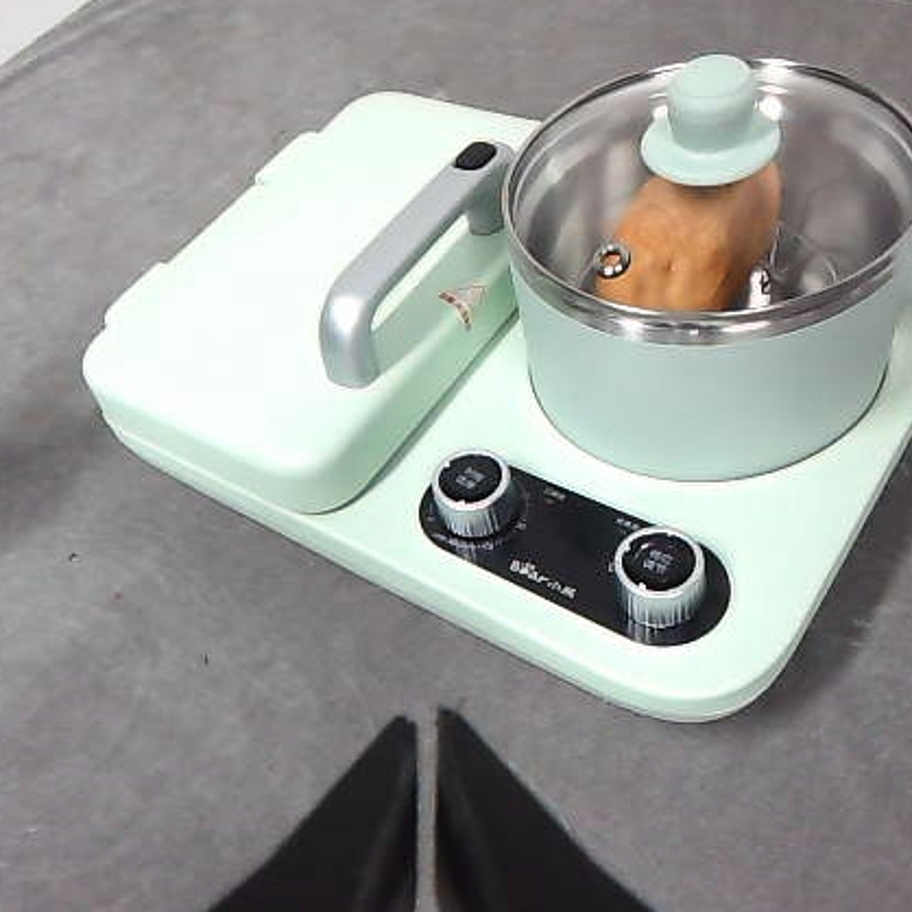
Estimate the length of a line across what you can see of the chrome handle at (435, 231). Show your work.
Actual span ≈ 13.3 cm
Endpoints: (323, 366), (507, 147)
Span in pixels = √((507 − 323)² + (366 − 147)²) = 286 px
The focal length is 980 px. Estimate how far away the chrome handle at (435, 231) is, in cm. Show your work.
Distance = focal length × actual span / span in pixels = 980 × 13.3 / 286 = 45.6 cm
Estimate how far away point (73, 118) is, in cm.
80.0
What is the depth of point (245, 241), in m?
0.51
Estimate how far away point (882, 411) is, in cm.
40.6
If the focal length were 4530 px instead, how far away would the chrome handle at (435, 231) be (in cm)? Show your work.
Distance = focal length × actual span / span in pixels = 4530 × 13.3 / 286 = 210.7 cm
